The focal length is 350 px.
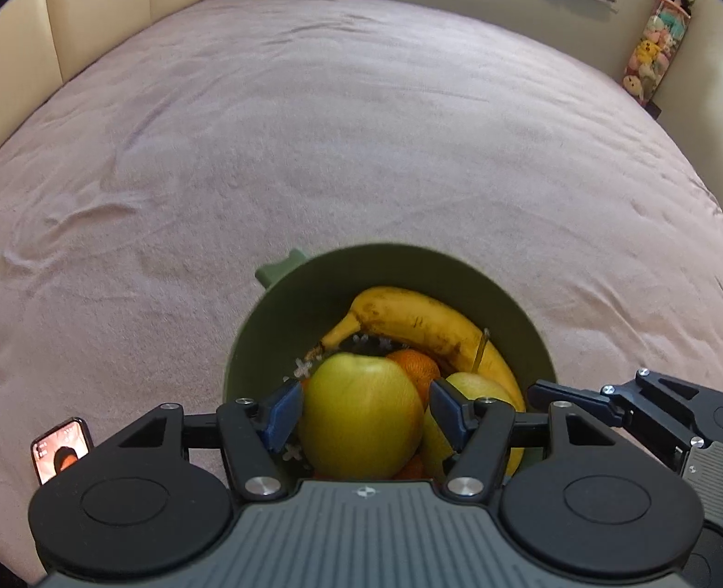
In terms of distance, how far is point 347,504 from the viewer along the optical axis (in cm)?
5.6

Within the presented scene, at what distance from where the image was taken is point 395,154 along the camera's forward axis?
15.58 inches

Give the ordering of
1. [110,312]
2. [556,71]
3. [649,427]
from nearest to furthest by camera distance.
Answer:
1. [649,427]
2. [110,312]
3. [556,71]

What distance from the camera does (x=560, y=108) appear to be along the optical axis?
0.592m

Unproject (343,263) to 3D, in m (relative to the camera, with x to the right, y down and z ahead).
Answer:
(-0.011, -0.019, 0.217)

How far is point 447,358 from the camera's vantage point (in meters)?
0.221

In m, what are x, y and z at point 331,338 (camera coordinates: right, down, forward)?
(-0.018, 0.027, 0.210)

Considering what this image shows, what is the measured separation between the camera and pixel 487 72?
63.0cm

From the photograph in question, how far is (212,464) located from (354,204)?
266 mm

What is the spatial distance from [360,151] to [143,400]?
1.146 ft

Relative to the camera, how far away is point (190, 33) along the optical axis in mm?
664

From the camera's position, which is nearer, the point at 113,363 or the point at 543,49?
the point at 113,363

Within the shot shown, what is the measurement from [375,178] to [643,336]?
362mm

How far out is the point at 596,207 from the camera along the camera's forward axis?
407 mm

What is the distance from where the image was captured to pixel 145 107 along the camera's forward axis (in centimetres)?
42.5

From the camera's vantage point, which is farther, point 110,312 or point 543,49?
point 543,49

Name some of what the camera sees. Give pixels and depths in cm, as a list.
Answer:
- green bowl (456,281): 22.5 cm
- banana (423,323): 22.3 cm
- yellow-green apple (360,416): 13.8 cm

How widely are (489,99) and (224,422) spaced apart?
0.668m
